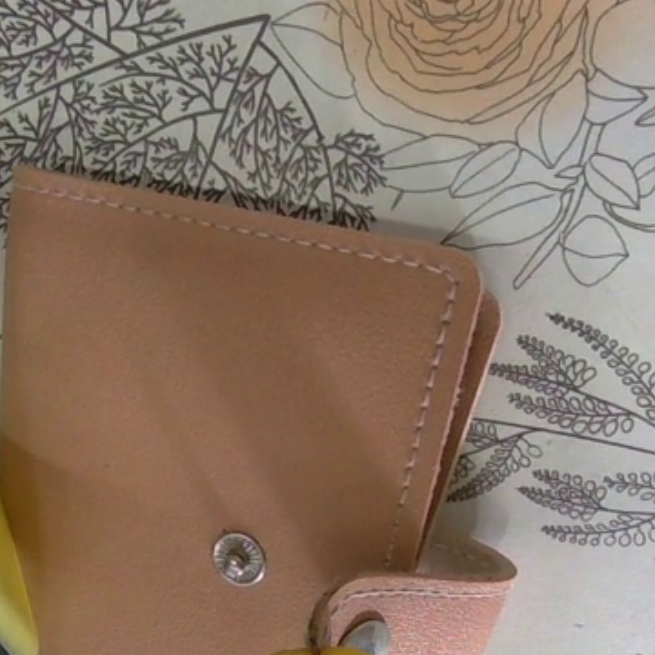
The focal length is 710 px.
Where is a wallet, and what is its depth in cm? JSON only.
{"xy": [239, 393], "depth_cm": 11.1}
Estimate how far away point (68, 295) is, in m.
0.11
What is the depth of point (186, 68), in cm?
10.9
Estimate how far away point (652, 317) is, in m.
0.10
